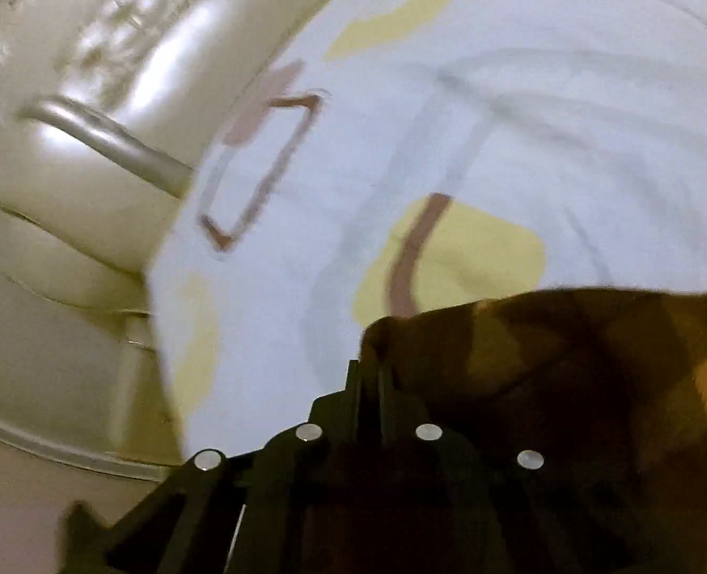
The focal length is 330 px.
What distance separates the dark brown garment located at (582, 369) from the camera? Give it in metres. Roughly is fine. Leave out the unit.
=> 0.08
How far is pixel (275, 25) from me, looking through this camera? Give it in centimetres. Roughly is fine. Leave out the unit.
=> 51
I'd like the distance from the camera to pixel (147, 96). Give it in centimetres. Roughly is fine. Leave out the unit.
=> 48
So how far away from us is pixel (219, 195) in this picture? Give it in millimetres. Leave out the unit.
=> 416
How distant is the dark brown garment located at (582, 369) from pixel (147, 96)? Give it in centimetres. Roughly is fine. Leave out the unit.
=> 76
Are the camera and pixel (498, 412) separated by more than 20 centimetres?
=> No.
